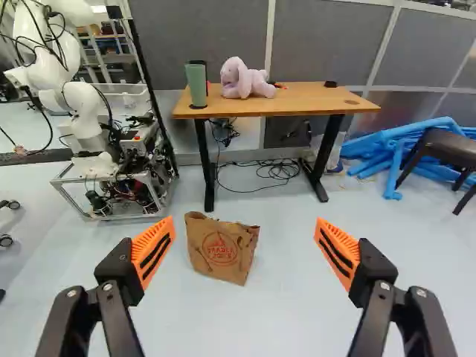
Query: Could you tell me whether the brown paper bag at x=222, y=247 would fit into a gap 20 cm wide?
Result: No
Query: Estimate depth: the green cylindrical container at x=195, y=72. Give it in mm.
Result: I'd say 802 mm.
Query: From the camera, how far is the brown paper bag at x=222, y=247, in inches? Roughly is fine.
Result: About 35 in.
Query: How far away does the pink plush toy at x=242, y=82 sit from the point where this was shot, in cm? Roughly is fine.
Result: 94 cm, roughly.
